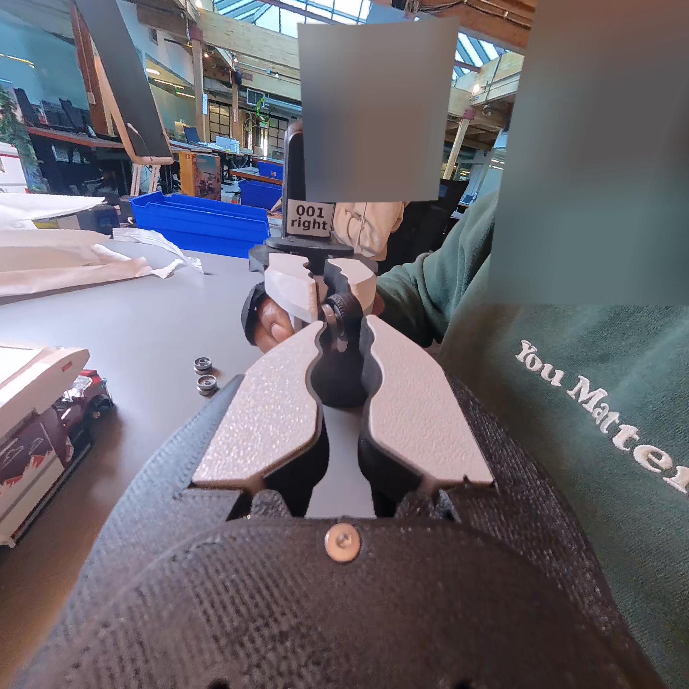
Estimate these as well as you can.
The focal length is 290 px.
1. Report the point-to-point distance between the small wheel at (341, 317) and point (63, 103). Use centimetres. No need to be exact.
527 cm
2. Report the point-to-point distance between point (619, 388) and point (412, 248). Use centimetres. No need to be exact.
123 cm
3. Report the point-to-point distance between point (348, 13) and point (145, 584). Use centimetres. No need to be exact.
753 cm
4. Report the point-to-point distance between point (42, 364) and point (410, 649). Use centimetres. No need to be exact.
23 cm
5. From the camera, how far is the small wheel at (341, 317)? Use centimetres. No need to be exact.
14 cm
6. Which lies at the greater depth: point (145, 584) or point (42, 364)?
point (42, 364)
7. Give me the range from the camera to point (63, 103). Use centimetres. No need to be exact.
330 cm
